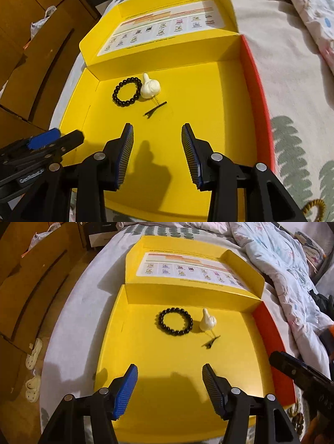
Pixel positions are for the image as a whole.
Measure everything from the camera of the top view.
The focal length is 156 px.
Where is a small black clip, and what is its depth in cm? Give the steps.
Pixel: (151, 111)
Edge pixels: (146, 116), (166, 102)
Span in pixels = √((166 - 146)² + (116 - 102)²) = 24 px
True span ≈ 4.0 cm
Distance = focal length × true span / span in pixels = 156 × 4.0 / 24 = 26.0 cm
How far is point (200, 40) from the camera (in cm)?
23.6
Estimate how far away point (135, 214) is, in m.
0.14
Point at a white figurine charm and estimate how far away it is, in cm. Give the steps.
Pixel: (149, 85)
Edge pixels: (141, 85), (161, 88)
Span in pixels = √((161 - 141)² + (88 - 85)²) = 20 px
True span ≈ 3.0 cm
Distance = focal length × true span / span in pixels = 156 × 3.0 / 20 = 23.4 cm
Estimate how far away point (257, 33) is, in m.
0.25
